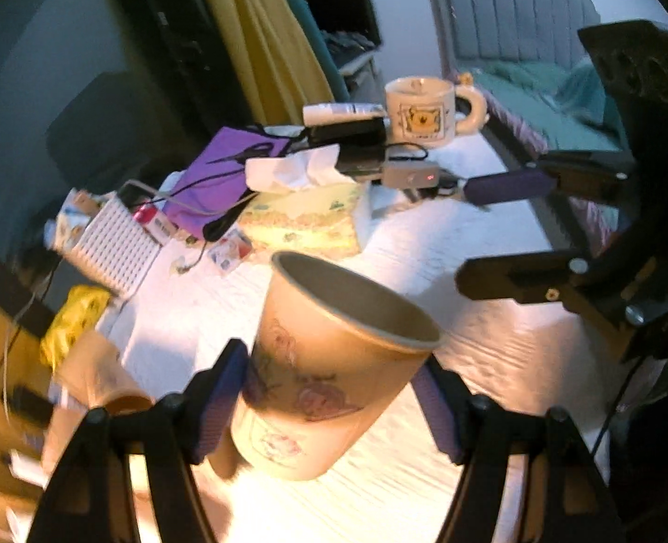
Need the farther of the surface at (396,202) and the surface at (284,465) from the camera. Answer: The surface at (396,202).
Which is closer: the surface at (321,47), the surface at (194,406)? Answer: The surface at (194,406).
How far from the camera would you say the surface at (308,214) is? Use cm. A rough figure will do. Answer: 26 cm.
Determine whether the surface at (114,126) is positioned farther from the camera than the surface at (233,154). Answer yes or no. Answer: Yes.
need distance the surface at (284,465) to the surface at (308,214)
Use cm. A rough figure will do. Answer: 21 cm.
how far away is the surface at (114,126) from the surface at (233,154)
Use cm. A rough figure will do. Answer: 47 cm.
